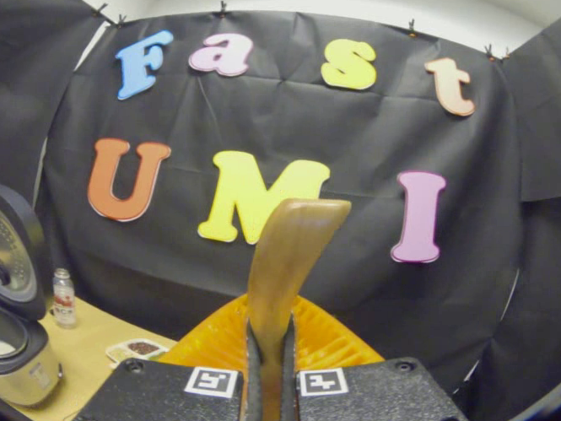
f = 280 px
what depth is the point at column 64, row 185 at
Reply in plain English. Approximately 0.779 m.
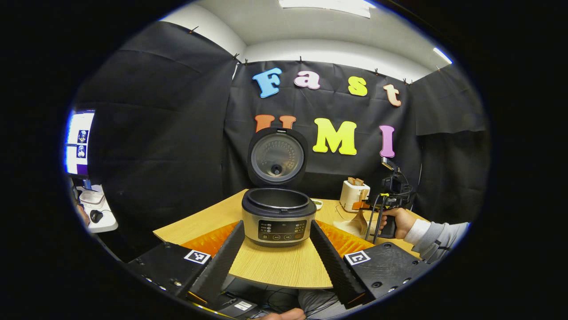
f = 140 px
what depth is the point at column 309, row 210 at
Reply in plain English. Approximately 0.377 m.
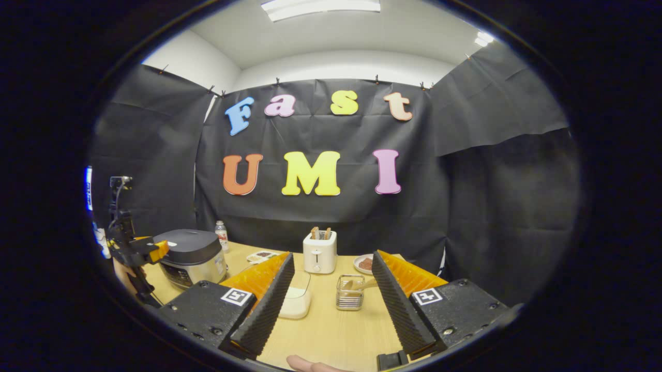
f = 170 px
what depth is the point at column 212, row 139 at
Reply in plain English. Approximately 1.009 m.
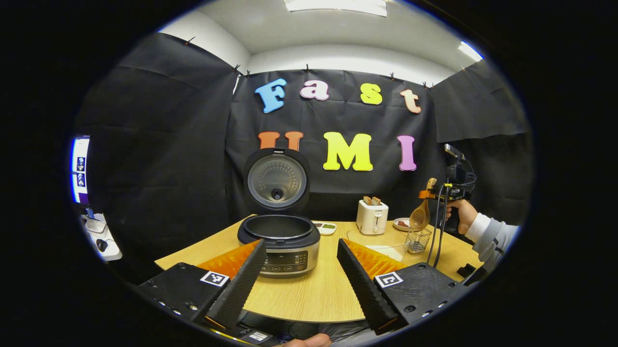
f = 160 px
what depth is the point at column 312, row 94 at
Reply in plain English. Approximately 1.075 m.
